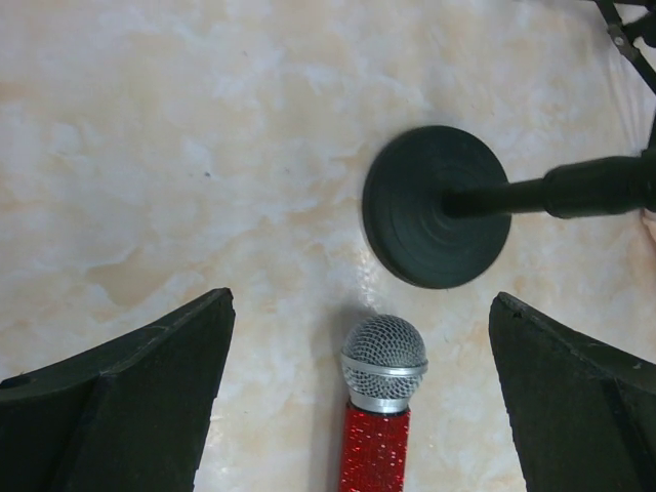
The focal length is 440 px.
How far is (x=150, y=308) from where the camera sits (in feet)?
0.82

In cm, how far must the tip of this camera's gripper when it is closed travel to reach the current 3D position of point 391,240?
13.1

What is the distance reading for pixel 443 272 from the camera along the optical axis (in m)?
0.29

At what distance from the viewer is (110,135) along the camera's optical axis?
0.800 feet

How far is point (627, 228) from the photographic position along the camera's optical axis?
35.5 cm

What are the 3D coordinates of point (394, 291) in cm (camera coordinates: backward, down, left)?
(-29.3, 3.0, -4.4)

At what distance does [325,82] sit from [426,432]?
242 millimetres

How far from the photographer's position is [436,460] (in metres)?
0.30

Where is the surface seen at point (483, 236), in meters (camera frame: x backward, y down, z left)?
(-0.294, -0.007, -0.105)

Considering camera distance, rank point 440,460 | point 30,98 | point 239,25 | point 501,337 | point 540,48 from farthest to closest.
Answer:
point 540,48
point 440,460
point 239,25
point 30,98
point 501,337

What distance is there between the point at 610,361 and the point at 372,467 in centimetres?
19.5

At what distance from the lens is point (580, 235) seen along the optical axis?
0.34 meters

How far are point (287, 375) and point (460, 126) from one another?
0.672ft

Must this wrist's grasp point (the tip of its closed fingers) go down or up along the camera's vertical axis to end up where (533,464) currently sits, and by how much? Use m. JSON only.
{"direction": "down", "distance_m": 0.036}

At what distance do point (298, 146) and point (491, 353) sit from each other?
0.656 feet

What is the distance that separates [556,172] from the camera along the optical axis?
0.19 metres

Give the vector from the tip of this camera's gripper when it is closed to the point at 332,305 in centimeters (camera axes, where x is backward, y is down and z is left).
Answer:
(-13.1, 1.8, 0.7)

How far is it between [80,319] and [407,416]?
0.613 ft

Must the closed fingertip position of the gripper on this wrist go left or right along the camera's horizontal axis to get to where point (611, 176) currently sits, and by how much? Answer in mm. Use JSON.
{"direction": "right", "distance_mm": 99}

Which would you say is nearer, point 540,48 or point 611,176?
point 611,176

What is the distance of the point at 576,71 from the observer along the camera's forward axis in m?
0.34

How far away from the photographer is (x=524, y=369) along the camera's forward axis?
0.11m

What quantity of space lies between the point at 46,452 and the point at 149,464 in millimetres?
34

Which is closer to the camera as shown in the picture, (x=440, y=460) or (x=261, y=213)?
(x=261, y=213)

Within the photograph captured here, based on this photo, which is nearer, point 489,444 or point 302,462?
point 302,462

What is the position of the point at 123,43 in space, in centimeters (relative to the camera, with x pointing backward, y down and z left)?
(-24.5, -11.0, 11.0)

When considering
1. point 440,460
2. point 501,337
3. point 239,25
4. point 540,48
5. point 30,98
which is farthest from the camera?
point 540,48
